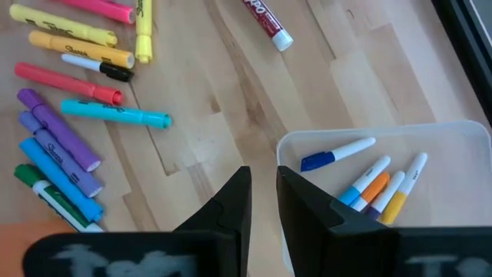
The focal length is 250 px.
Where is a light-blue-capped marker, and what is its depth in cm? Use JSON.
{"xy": [359, 185], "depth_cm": 26.7}
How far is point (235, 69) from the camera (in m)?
0.288
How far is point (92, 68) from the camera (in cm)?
28.2
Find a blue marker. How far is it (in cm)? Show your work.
Location: (79, 108)
Edge pixels: (60, 105), (171, 121)
Size in the image = sqrt((171 - 60)^2 + (121 - 105)^2) = 112 px
Real size ≈ 12.5 cm
Distance = focal length * real size / size in the image = 250 * 12.5 / 112 = 27.9 cm
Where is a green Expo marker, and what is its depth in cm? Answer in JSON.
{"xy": [28, 173], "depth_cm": 27.5}
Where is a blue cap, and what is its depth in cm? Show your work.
Location: (320, 158)
Edge pixels: (300, 166), (333, 155)
Size in the image = sqrt((333 - 300)^2 + (166 - 155)^2) = 35 px
Real size ≈ 3.6 cm
Distance = focal length * real size / size in the image = 250 * 3.6 / 35 = 25.7 cm
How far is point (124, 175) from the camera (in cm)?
28.6
